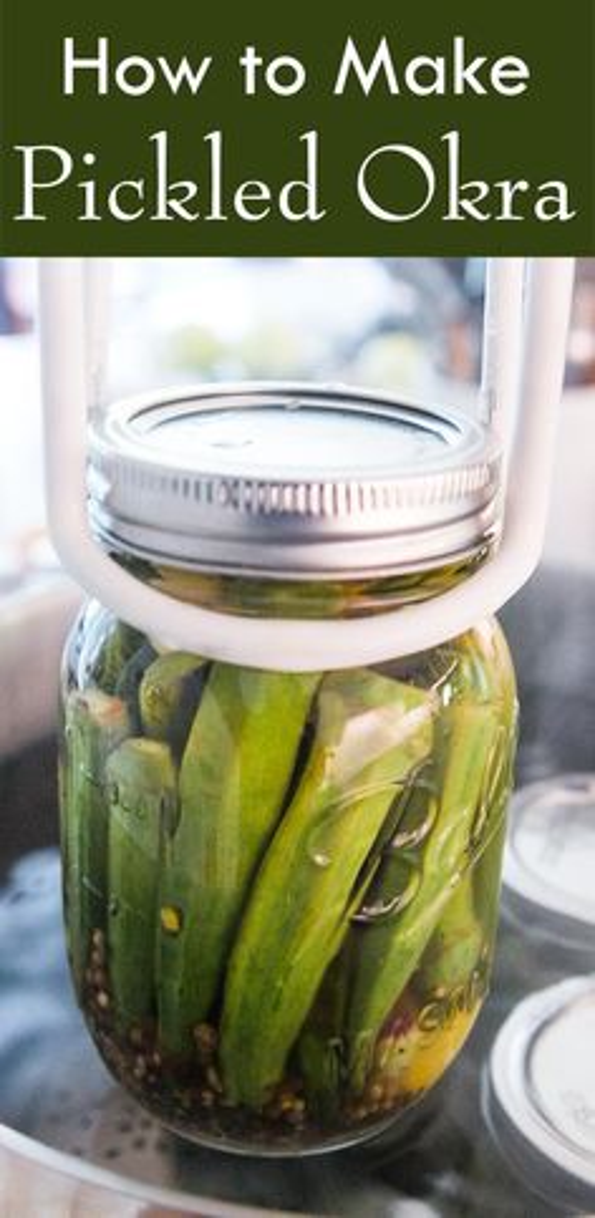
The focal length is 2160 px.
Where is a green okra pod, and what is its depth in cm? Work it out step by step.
Location: (316, 868)
Edges: (235, 1100), (387, 682)
Size in pixels = sqrt((387 - 235)**2 + (1100 - 682)**2) = 445 px
Real size ~ 7.9 cm
Depth = focal length * real size / size in pixels = 2160 * 7.9 / 445 = 38.3 cm
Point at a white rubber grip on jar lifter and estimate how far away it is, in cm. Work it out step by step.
Location: (359, 639)
Edges: (51, 503), (550, 457)
Size in pixels = sqrt((550 - 51)**2 + (503 - 457)**2) = 501 px
Real size ~ 8.8 cm
Depth = focal length * real size / size in pixels = 2160 * 8.8 / 501 = 37.9 cm
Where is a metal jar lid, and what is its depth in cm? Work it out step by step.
Location: (291, 480)
Edges: (89, 475), (497, 490)
Size in pixels = sqrt((497 - 89)**2 + (490 - 475)**2) = 408 px
Real size ~ 7.2 cm
Depth = focal length * real size / size in pixels = 2160 * 7.2 / 408 = 38.1 cm
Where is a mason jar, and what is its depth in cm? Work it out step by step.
Location: (288, 780)
Edges: (273, 1151), (296, 387)
Size in pixels = sqrt((296 - 273)**2 + (1151 - 387)**2) = 764 px
Real size ~ 13.7 cm
Depth = focal length * real size / size in pixels = 2160 * 13.7 / 764 = 38.7 cm
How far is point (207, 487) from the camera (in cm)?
37.0
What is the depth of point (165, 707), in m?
0.382
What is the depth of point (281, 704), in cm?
37.5
